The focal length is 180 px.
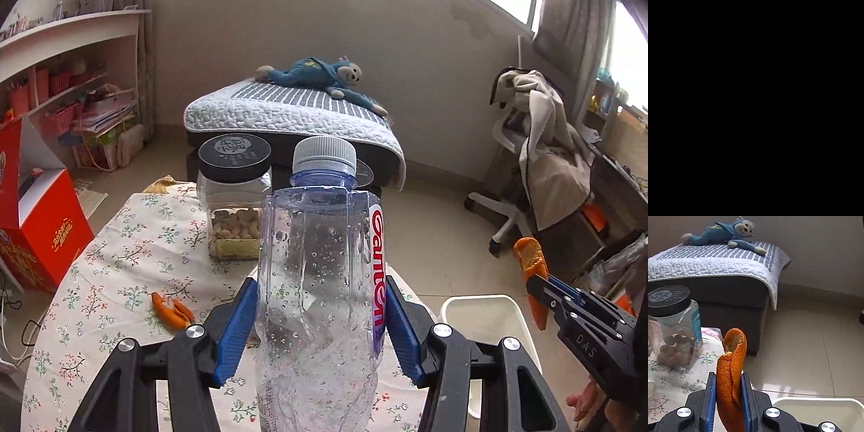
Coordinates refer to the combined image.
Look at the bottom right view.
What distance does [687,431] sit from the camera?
62 mm

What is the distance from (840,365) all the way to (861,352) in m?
0.185

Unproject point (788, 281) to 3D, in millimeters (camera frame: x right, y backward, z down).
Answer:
(225, -1189, -289)

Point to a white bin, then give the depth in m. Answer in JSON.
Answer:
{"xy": [841, 403], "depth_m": 0.318}

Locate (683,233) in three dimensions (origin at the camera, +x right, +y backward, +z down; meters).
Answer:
(-0.461, -1.033, -0.620)

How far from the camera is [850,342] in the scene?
0.882m

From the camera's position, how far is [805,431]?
0.071 meters

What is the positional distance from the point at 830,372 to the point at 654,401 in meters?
0.677

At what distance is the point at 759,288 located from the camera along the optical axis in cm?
55.0

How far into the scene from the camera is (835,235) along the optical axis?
962 mm

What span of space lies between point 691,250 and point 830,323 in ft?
2.746

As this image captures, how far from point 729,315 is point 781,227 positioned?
70.2cm

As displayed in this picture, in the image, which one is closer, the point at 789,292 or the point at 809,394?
the point at 809,394

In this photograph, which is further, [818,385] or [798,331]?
[798,331]

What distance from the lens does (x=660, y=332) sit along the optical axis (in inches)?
11.77

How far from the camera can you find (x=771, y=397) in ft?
2.006

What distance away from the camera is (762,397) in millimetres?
92

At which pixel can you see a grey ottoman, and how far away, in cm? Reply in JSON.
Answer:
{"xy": [709, 280], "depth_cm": 55.4}

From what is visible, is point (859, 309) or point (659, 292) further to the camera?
point (859, 309)
